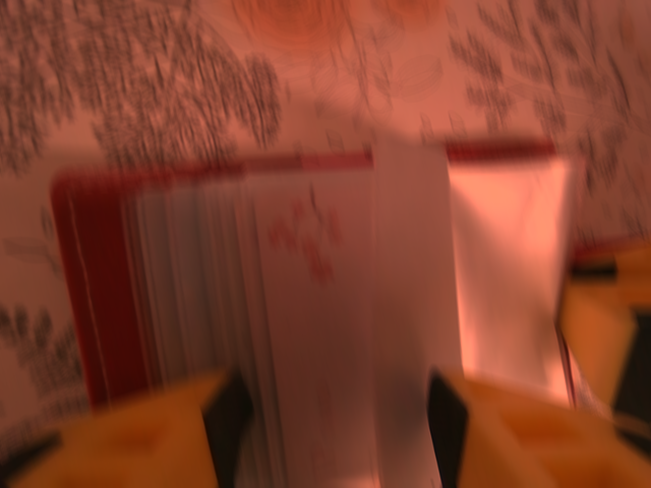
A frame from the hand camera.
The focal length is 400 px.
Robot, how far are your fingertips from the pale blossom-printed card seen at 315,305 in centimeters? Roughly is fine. about 2 centimetres
